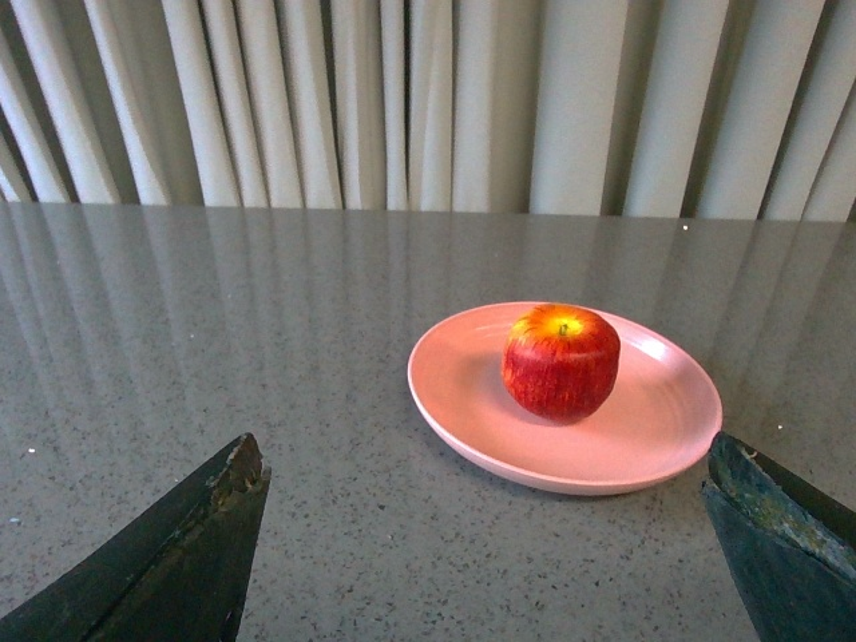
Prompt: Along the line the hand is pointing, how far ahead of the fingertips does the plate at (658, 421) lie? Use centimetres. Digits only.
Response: 18.2

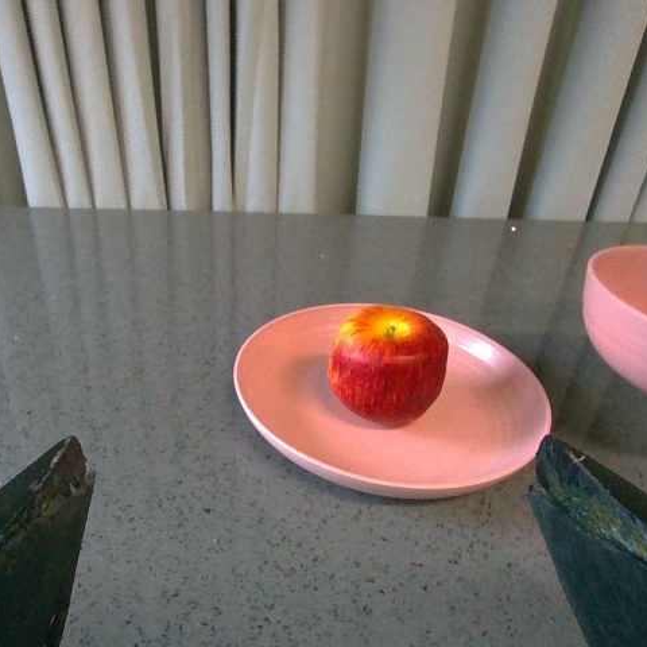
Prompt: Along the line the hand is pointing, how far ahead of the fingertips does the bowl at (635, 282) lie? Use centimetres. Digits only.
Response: 25.9

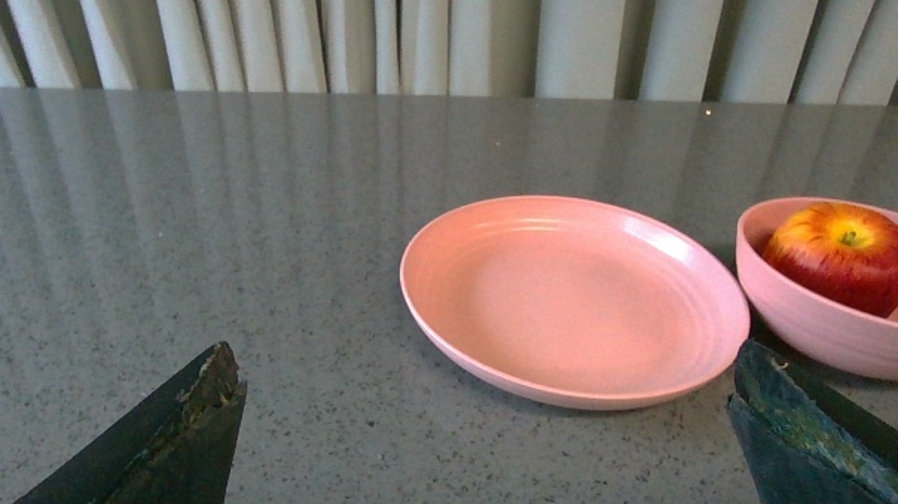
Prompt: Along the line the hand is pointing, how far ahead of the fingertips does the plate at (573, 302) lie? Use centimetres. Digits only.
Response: 21.0

